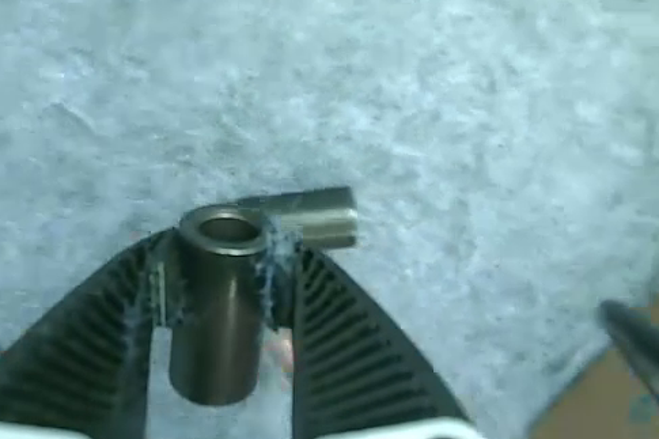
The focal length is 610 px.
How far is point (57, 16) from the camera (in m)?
0.17
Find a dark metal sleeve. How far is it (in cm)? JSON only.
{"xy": [215, 241], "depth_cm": 11.7}
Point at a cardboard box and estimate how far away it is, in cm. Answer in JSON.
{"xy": [605, 417], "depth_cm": 18.1}
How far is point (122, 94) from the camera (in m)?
0.17
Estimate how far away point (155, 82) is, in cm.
17.4
